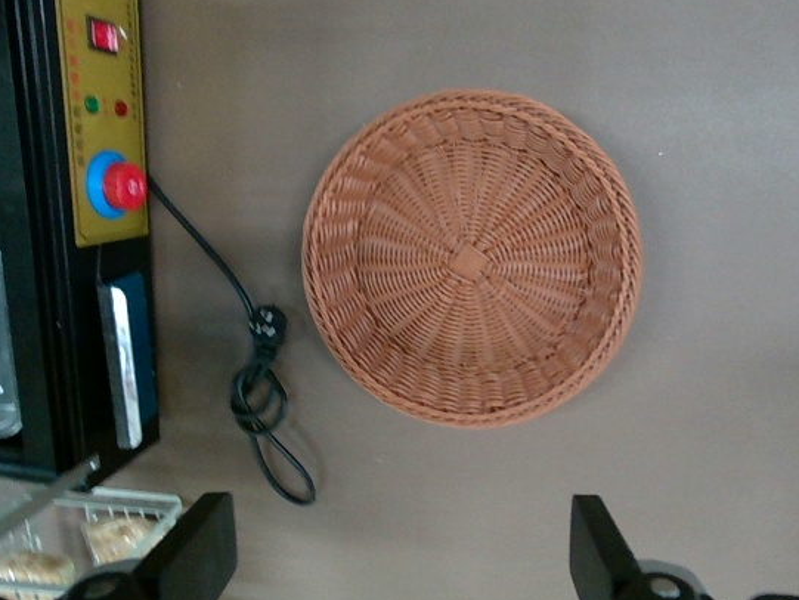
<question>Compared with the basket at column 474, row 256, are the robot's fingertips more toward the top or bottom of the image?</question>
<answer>bottom</answer>
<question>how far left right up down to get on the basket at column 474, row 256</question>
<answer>4 centimetres right, 5 centimetres up</answer>
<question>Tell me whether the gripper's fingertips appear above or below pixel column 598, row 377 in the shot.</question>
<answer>below</answer>
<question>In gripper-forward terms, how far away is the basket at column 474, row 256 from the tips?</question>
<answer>roughly 38 centimetres</answer>
